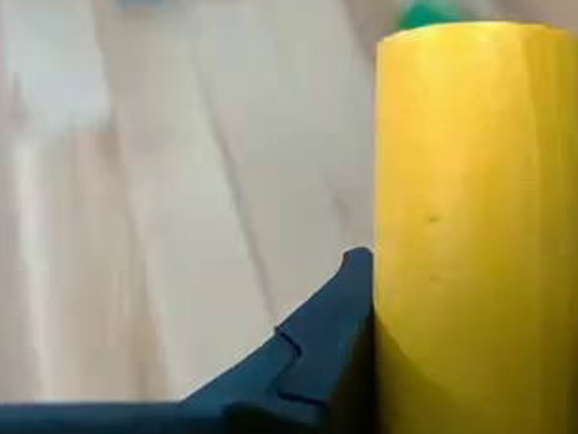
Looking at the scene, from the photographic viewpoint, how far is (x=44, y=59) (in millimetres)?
337

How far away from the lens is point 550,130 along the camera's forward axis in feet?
0.24

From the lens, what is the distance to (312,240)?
0.28 m

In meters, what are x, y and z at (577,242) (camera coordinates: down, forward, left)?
(0.004, 0.075, -0.037)

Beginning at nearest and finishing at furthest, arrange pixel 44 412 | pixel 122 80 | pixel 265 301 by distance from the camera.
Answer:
pixel 44 412 → pixel 265 301 → pixel 122 80

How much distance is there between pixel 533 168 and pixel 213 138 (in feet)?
0.83

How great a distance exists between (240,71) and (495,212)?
0.28 m

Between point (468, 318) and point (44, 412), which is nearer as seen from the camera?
point (44, 412)

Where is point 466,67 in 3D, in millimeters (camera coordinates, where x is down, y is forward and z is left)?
(-19, 73, -22)

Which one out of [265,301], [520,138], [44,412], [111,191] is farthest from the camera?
[111,191]

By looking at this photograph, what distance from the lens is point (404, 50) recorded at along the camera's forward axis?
79mm

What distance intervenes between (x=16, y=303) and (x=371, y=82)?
0.20 metres

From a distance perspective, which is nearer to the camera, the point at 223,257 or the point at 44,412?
the point at 44,412

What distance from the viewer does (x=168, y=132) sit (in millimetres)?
315

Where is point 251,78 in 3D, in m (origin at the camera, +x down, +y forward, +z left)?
(-0.074, 0.335, 0.019)

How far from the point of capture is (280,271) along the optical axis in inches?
10.92

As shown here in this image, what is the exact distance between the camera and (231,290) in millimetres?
273

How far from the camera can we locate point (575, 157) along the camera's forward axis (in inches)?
2.93

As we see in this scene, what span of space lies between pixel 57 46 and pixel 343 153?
0.525ft

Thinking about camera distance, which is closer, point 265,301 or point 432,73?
point 432,73

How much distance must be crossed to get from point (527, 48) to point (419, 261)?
0.03 meters

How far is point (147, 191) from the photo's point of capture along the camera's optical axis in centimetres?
29.7

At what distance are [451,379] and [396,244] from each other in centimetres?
1.8
